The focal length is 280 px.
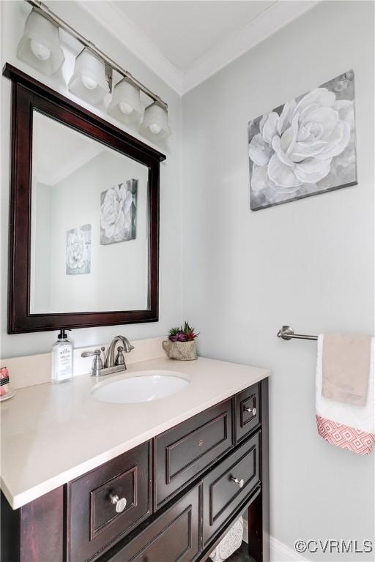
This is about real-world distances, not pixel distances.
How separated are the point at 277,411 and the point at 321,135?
1.21 meters

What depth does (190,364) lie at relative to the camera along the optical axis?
1368 mm

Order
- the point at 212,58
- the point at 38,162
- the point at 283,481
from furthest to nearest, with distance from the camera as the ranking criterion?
the point at 212,58
the point at 283,481
the point at 38,162

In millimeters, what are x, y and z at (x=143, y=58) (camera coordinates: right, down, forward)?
(-232, -1185, 1496)

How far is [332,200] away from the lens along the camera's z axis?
1.15 m

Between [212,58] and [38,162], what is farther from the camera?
[212,58]

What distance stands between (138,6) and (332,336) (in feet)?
5.49

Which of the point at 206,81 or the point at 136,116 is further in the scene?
the point at 206,81

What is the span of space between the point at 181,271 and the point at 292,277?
0.69 m

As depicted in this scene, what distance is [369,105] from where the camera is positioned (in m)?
1.07

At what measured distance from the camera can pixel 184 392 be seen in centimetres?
97

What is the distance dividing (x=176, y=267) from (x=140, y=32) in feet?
3.97

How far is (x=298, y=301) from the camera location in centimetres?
123

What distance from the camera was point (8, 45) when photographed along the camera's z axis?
998 millimetres

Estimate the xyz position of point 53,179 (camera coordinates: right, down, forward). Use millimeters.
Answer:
(-528, -401, 1113)

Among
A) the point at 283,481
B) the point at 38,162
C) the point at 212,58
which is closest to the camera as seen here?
the point at 38,162

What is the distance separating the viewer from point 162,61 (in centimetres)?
157

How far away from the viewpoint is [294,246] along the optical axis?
4.11 ft

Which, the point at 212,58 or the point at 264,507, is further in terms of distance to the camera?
the point at 212,58

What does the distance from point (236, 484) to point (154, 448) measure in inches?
19.9

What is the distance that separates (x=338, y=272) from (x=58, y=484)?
1119 millimetres

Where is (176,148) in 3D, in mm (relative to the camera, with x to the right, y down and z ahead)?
(-65, -807, 1719)

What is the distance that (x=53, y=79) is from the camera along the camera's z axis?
111 centimetres
